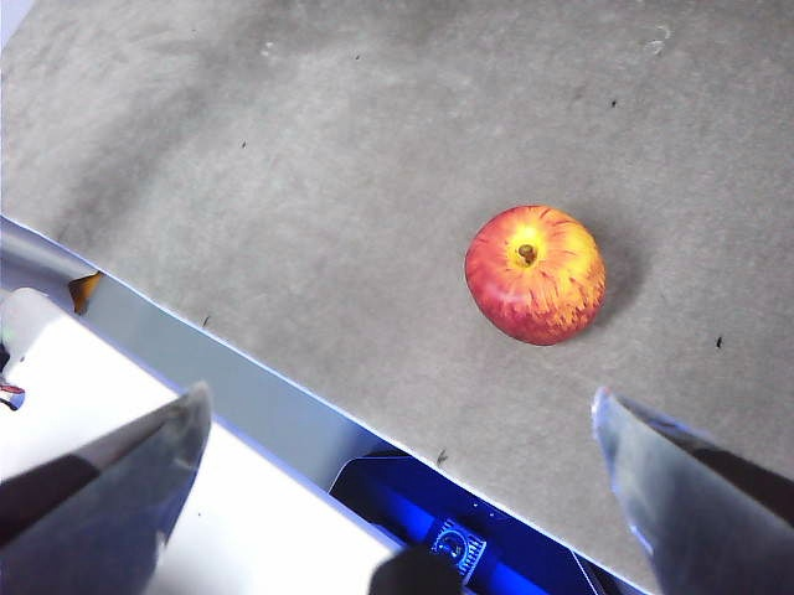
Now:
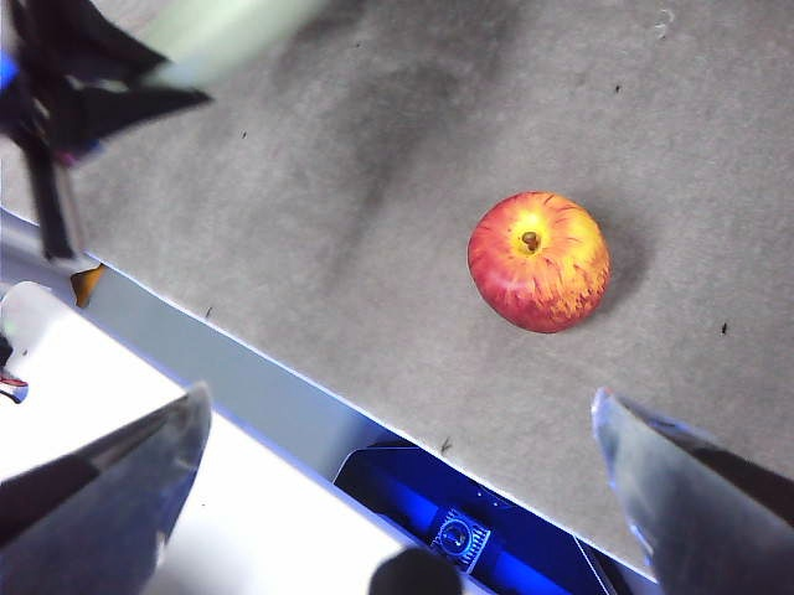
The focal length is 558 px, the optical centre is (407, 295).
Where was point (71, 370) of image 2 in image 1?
[67, 377]
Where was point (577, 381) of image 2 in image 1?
[573, 393]
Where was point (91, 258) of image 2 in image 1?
[88, 265]
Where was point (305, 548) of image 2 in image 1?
[300, 559]
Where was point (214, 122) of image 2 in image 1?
[213, 131]
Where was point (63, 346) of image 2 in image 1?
[60, 353]
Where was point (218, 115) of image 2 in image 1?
[218, 125]
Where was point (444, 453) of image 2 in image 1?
[440, 464]
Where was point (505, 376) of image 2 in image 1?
[501, 387]
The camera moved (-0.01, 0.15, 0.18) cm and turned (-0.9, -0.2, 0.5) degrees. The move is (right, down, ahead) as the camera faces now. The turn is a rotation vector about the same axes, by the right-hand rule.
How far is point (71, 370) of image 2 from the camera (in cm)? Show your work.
Same point in image 1: (67, 377)
Lens distortion: small
Without the rotation = (67, 377) rotated by (0.9, 0.2, -0.5) degrees = (71, 371)
Disparity in y = 371 − 370 = 1 px, too small to triangulate
Depth ≈ 47.0 cm
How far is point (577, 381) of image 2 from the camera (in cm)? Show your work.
Same point in image 1: (573, 393)
Lens distortion: small
Without the rotation = (573, 393) rotated by (0.9, 0.2, -0.5) degrees = (575, 383)
Disparity in x = 575 − 577 = -2 px, too small to triangulate
Depth ≈ 31.1 cm
